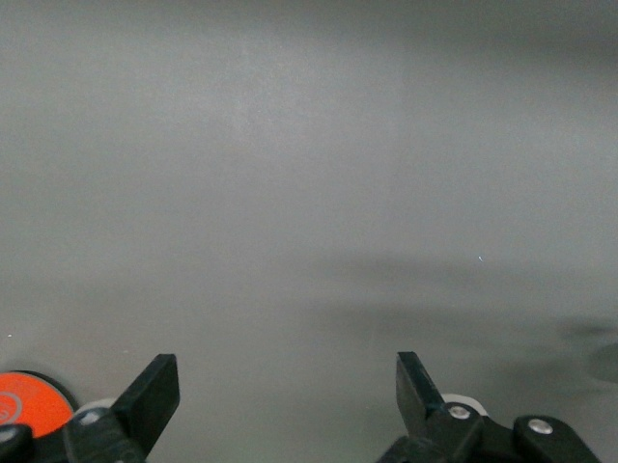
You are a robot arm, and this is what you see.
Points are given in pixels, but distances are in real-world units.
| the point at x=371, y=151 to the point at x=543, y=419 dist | 440 millimeters. |
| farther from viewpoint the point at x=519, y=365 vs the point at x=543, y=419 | The point at x=519, y=365. |
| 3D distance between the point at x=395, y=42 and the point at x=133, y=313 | 538 millimeters. |
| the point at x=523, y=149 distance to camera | 497 millimeters. |
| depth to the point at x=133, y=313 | 570 millimeters. |
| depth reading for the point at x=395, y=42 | 481 millimeters. |
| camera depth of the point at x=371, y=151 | 508 millimeters. |
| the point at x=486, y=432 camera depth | 102 millimeters. |
